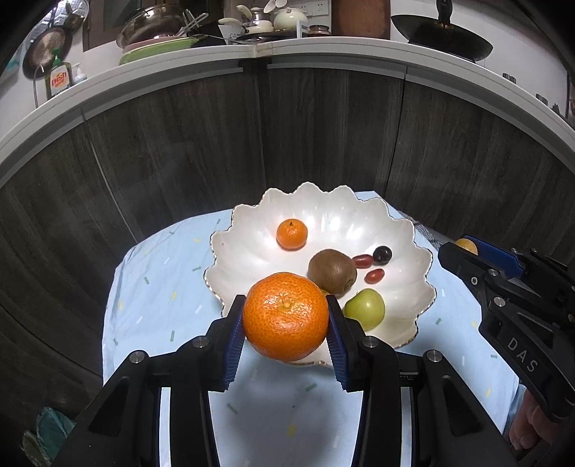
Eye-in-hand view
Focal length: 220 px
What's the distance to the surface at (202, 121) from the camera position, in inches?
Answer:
Around 16.8 in
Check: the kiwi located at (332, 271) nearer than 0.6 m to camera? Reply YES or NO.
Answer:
YES
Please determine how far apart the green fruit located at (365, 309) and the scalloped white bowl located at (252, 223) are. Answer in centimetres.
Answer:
Around 19.8 cm
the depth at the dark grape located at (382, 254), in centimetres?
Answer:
Around 28.8 cm
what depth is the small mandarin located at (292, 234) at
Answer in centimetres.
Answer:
Around 31.9 cm
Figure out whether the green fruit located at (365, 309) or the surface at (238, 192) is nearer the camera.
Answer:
The green fruit located at (365, 309)
